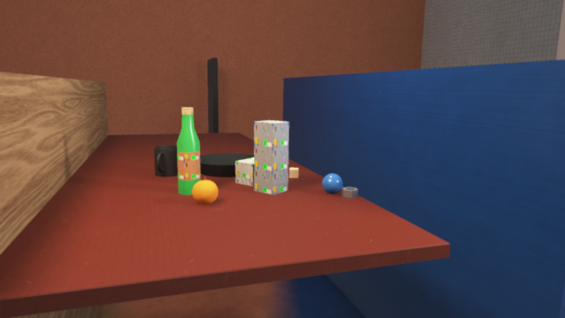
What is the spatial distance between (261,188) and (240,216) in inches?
8.35

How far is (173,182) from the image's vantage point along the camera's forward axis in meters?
1.223

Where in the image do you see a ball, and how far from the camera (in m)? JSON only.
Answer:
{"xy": [332, 183], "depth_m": 1.078}

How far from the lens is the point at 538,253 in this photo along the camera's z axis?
922 mm

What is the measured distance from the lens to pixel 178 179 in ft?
3.559

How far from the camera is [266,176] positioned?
1.093 meters

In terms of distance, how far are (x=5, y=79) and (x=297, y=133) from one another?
1.804 meters

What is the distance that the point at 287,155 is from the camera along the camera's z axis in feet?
3.660

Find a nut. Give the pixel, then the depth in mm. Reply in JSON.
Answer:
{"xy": [350, 192], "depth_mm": 1067}

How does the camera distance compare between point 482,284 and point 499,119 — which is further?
point 482,284

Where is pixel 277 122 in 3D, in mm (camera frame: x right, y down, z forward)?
(-15, -100, 1087)

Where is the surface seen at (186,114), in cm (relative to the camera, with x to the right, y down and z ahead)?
(-25.2, -11.7, 105.7)

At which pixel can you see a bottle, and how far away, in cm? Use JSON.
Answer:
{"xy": [188, 154], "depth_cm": 106.0}

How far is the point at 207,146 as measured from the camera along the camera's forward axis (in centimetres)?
196.8

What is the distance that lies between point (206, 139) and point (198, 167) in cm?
119.8

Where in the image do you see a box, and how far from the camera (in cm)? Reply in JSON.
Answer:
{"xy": [271, 156], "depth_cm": 107.3}

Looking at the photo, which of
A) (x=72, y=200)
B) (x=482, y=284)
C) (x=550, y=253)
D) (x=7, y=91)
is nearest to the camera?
(x=7, y=91)

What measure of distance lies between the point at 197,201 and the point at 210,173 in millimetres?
324

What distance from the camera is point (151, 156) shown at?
65.95 inches

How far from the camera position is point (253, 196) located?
1072mm

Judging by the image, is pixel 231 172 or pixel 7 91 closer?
pixel 7 91
